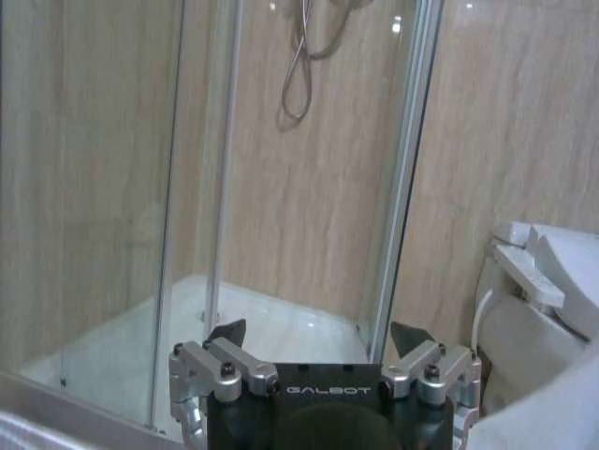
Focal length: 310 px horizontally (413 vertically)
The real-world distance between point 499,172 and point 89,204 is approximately one hundred forty-one centimetres.
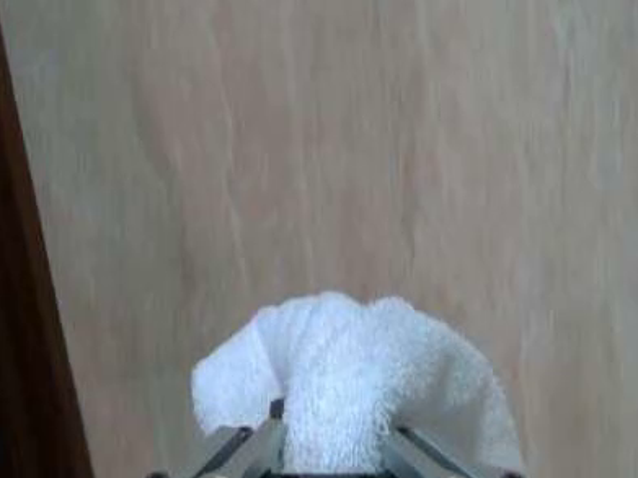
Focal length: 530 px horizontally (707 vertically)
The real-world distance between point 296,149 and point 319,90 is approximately four centimetres.
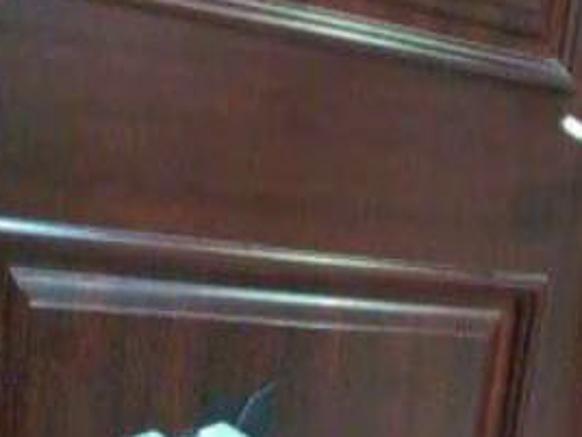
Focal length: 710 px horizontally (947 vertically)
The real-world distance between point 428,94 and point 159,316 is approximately twenty-five centimetres.
